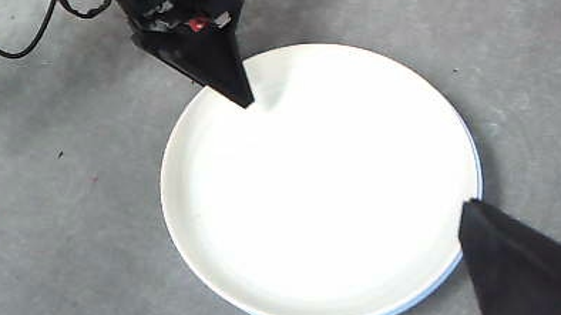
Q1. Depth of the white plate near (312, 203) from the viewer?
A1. ~43.6 centimetres

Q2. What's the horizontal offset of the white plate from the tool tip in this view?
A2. right: 6.0 centimetres

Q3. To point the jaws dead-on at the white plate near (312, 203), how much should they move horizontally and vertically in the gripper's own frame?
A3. right: 6.0 centimetres, then down: 17.2 centimetres

